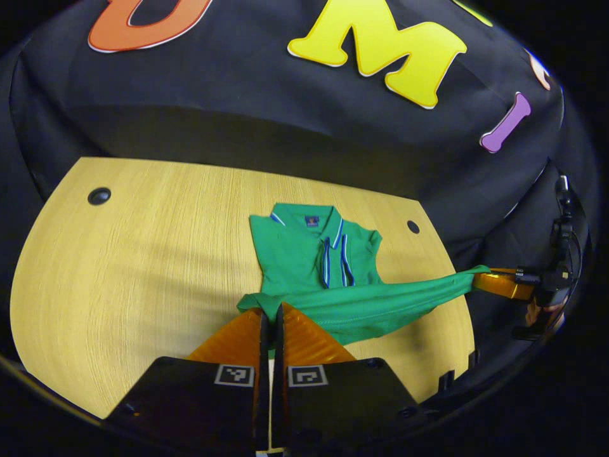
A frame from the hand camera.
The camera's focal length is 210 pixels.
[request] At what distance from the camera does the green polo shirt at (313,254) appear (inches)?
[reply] 13.7
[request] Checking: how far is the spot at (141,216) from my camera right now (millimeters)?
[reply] 260
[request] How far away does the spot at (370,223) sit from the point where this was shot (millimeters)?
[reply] 472
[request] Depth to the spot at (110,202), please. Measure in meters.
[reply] 0.240
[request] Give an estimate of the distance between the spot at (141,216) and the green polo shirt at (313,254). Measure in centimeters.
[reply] 31.1
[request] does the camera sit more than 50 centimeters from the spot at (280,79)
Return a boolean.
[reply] false
